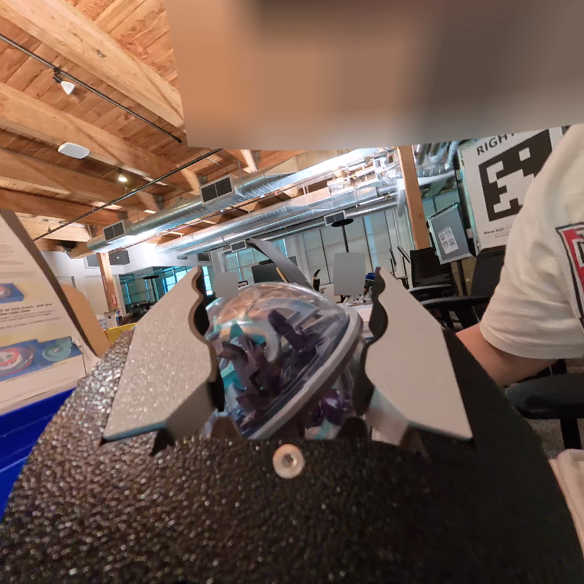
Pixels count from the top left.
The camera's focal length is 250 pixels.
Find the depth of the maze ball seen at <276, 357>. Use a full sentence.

The z-distance from the camera to the maze ball seen at <276, 357> is 0.154m.

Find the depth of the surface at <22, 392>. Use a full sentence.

The z-distance from the camera to the surface at <22, 392> is 0.346m.

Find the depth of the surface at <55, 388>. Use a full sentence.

The z-distance from the camera to the surface at <55, 388> is 0.371m.

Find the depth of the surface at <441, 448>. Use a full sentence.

The z-distance from the camera to the surface at <441, 448> is 0.057m.

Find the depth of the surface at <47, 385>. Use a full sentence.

The z-distance from the camera to the surface at <47, 385> is 0.370m.

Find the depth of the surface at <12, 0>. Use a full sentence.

The z-distance from the camera to the surface at <12, 0> is 1.608m.

